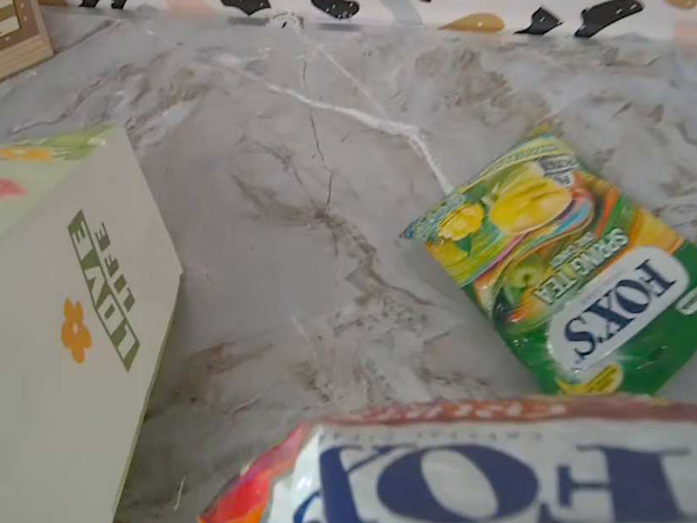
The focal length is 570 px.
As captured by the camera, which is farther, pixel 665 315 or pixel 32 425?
pixel 665 315

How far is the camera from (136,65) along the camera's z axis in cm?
53.5

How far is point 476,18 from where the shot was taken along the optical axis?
0.51 m

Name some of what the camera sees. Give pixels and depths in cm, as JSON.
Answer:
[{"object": "green packet", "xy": [578, 266], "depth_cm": 33.2}]

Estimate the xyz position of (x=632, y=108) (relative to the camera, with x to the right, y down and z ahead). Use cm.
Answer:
(21.3, -10.8, 42.7)

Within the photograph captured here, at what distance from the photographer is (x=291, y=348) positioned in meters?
0.36

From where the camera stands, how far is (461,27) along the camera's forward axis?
0.53m

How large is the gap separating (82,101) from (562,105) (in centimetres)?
42.5

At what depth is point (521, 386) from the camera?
331mm

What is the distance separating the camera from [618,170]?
400mm

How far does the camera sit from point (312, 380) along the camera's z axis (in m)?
0.35

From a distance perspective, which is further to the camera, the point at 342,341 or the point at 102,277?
the point at 342,341

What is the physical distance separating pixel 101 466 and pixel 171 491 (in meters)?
0.11

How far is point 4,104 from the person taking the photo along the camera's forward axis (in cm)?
53.2

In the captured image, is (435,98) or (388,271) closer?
(388,271)

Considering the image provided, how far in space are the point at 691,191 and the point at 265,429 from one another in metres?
0.31

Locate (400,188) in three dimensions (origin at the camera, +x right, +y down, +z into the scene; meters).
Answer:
(0.038, -0.051, 0.417)

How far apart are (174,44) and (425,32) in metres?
0.24
